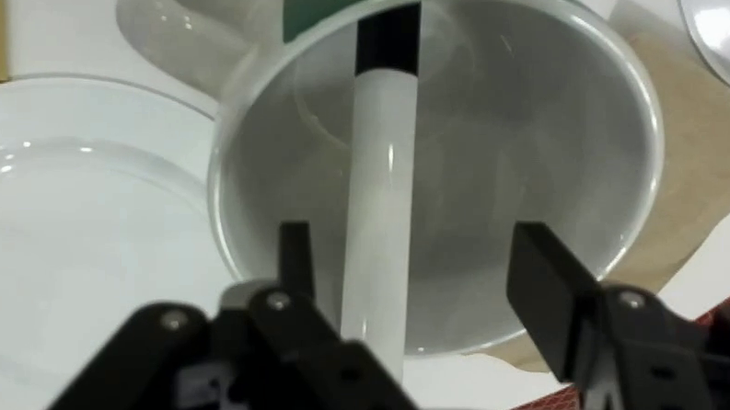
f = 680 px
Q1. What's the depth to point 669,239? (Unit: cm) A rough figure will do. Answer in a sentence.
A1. Looking through the camera, point 669,239 is about 32 centimetres away.

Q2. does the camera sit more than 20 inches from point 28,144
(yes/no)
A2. no

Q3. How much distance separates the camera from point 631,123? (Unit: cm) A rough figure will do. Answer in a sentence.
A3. The distance between the lens and point 631,123 is 18 centimetres.

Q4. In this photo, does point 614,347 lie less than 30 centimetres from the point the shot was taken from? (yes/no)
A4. yes

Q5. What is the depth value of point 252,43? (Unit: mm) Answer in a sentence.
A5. Point 252,43 appears at a camera distance of 157 millimetres.

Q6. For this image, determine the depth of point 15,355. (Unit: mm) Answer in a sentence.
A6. In camera coordinates, point 15,355 has a depth of 301 millimetres.

